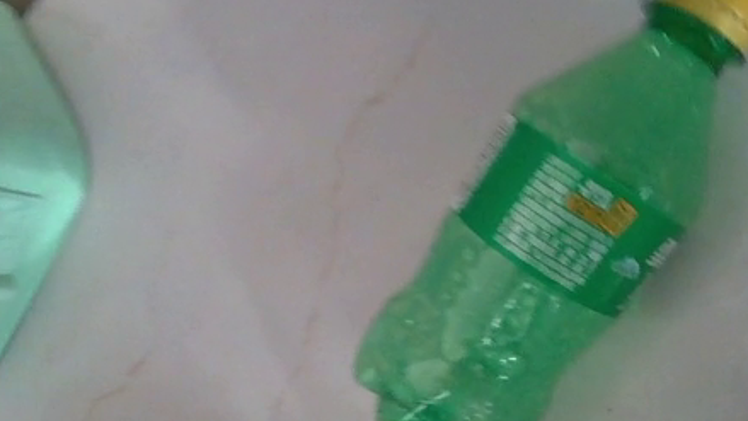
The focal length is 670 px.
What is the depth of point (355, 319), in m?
0.28
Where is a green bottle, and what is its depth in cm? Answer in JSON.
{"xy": [551, 271], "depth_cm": 17.4}
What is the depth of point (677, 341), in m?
0.21
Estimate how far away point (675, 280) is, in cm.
20.9
